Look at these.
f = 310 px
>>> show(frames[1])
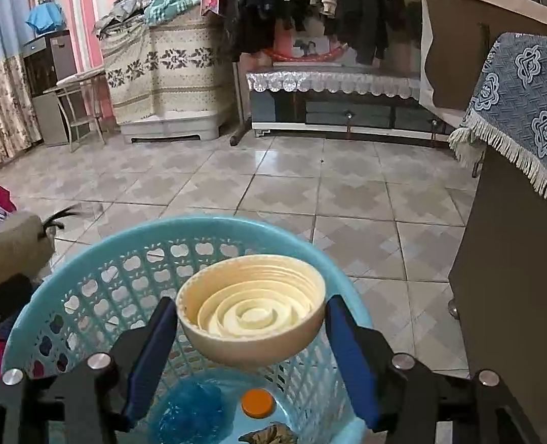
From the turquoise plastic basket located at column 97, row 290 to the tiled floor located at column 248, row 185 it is 115 centimeters.
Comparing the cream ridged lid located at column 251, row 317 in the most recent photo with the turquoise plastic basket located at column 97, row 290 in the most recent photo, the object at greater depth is the turquoise plastic basket.
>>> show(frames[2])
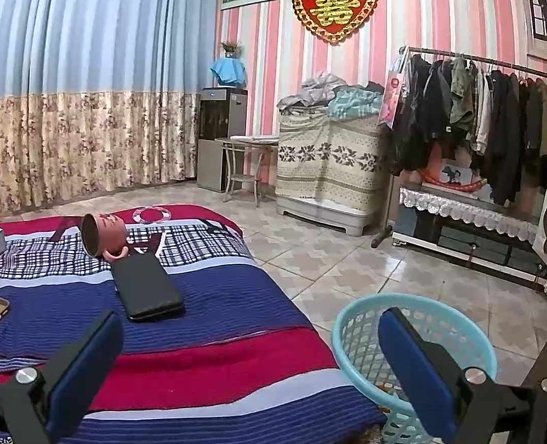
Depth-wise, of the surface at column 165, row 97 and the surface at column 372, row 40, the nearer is the surface at column 372, row 40.
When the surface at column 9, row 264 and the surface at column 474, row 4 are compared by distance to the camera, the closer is the surface at column 9, row 264.
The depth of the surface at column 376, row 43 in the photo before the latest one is 134 centimeters.
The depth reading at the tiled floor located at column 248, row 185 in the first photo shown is 137 centimeters.
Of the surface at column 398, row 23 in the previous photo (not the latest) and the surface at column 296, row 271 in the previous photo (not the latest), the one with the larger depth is the surface at column 398, row 23 in the previous photo (not the latest).
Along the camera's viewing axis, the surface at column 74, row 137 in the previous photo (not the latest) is 222 centimeters out.
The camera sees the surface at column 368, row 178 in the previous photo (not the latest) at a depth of 137 centimeters.
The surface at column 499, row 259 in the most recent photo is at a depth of 163 centimeters.
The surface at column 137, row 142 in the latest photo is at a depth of 268 centimeters.
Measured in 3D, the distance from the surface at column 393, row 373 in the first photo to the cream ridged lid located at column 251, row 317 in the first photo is 6 centimeters.
